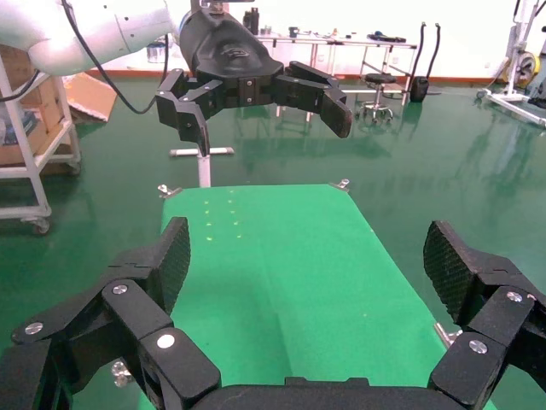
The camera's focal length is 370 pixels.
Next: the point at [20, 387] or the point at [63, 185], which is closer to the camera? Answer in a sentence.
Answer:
The nearer one is the point at [20, 387].
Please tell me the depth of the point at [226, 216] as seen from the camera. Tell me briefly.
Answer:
1.19 m from the camera.
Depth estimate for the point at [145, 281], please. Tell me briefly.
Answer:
Approximately 0.11 m.
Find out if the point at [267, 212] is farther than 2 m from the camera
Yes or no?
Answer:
No
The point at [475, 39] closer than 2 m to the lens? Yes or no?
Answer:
No
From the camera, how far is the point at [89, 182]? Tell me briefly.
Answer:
2.74 m or so.
